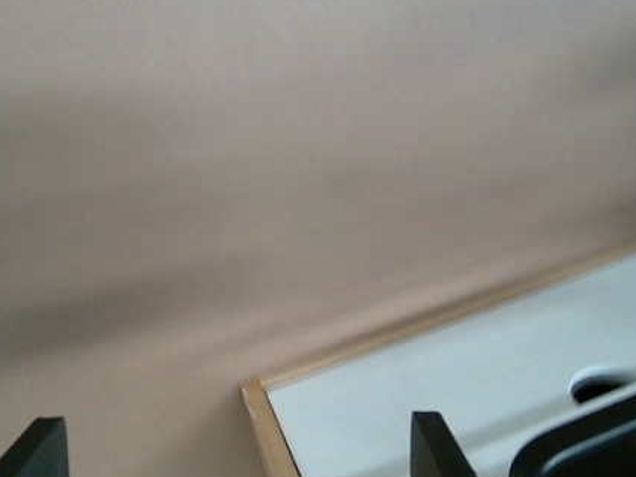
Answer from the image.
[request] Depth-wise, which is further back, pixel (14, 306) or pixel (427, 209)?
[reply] pixel (427, 209)
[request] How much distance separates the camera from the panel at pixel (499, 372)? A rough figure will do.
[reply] 348 millimeters
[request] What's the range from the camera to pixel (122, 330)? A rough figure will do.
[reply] 326 millimeters
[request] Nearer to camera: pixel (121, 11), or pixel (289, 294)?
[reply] pixel (121, 11)
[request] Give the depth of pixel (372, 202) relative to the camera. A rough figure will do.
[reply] 352 millimeters
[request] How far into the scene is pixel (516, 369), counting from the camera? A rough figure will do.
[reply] 349 millimeters
